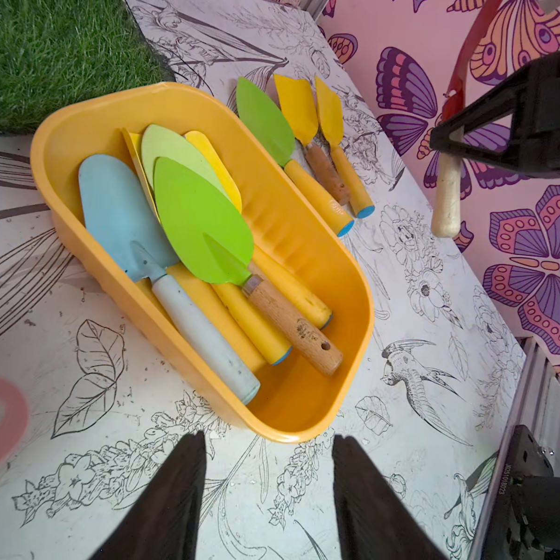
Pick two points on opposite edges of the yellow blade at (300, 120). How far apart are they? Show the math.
True size ≈ 8.9 cm
Edge pixels: (292, 78), (306, 145)
Apparent size = sqrt((306 - 292)^2 + (145 - 78)^2) = 68 px
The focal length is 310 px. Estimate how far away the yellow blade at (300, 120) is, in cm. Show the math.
Depth = focal length * true size / apparent size = 310 * 8.9 / 68 = 40.6 cm
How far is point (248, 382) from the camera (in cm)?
21.0
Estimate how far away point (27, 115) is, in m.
0.218
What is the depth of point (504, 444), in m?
0.399
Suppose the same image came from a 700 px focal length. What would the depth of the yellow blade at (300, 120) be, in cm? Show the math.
Depth = focal length * true size / apparent size = 700 * 8.9 / 68 = 91.6 cm
